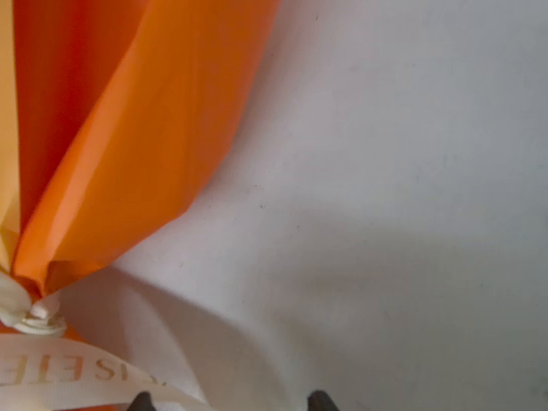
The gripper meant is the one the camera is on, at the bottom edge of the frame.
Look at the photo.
Question: Still short of the small knot at (43, 321) after the jaws advance 2cm straight ahead? True or false?
Answer: true

Question: Align with the small knot at (43, 321): left or right?
Answer: left

Question: Looking at the wrist camera feed, what's the up/down separation between the small knot at (43, 321) and the gripper's pointing line?
Answer: up: 0.1cm

